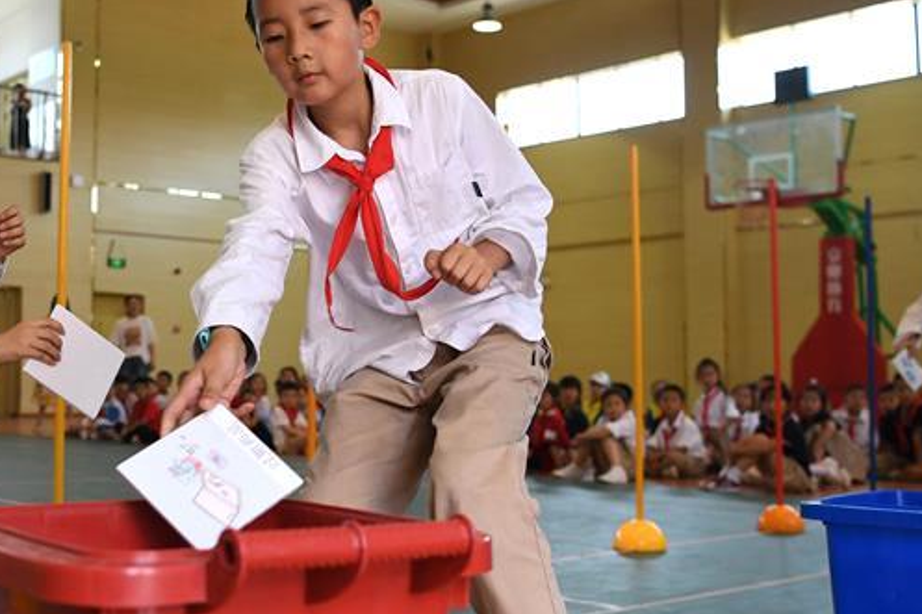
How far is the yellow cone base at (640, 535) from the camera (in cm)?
473.4
